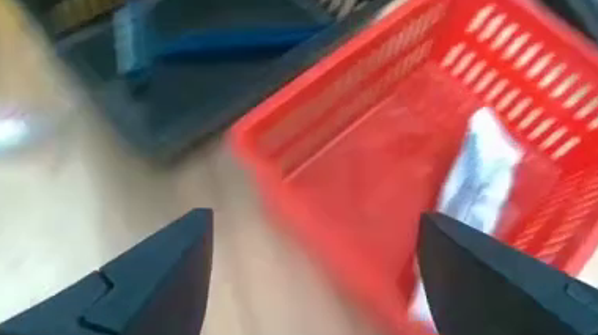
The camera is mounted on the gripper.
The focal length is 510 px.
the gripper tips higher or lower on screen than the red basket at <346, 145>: Lower.
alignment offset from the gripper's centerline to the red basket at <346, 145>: Right 21 millimetres, then down 29 millimetres.
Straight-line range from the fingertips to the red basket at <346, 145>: 132 millimetres.
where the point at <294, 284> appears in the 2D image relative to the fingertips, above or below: Below.
